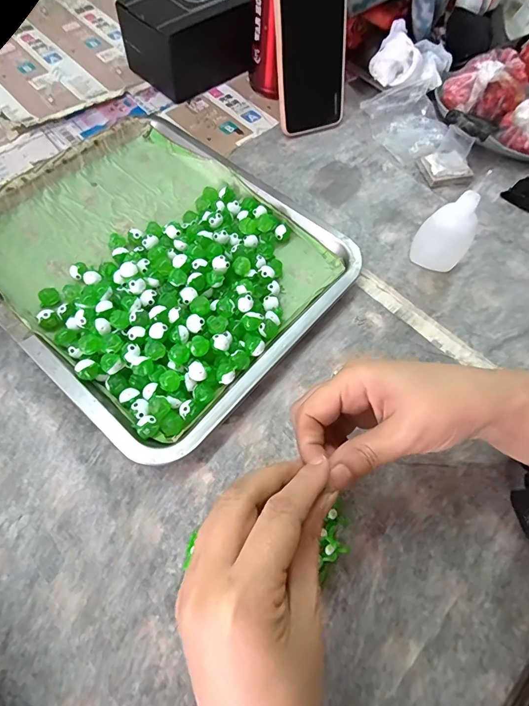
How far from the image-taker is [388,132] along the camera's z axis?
444 mm

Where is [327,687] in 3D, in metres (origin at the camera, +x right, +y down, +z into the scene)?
(0.036, 0.191, 0.231)

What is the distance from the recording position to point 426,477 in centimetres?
28.5

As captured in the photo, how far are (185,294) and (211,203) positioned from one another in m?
0.12

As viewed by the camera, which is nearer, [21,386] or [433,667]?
[433,667]

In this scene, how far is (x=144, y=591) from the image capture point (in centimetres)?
24.6

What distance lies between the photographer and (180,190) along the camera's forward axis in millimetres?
394

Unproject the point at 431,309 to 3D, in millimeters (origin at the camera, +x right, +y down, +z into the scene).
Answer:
(149, -40, 349)

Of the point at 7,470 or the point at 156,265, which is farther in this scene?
the point at 156,265

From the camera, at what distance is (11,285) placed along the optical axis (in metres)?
0.33

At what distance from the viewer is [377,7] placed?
440 mm

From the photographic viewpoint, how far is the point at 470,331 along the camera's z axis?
339 mm

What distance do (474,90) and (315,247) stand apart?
274mm

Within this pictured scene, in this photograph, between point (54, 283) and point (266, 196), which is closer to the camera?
point (54, 283)

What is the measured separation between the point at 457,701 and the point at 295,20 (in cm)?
55.7

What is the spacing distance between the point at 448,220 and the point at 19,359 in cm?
37.0

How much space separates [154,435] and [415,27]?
1.832 ft

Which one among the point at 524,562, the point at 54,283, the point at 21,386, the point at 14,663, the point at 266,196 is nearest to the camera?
the point at 14,663

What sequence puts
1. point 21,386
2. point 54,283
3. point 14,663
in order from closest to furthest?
point 14,663 < point 21,386 < point 54,283

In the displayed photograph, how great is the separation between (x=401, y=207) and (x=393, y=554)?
0.32 m

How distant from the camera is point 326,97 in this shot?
16.81 inches

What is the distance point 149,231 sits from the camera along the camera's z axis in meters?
0.35

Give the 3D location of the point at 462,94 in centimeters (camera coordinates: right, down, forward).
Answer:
(22.4, -29.4, 43.0)
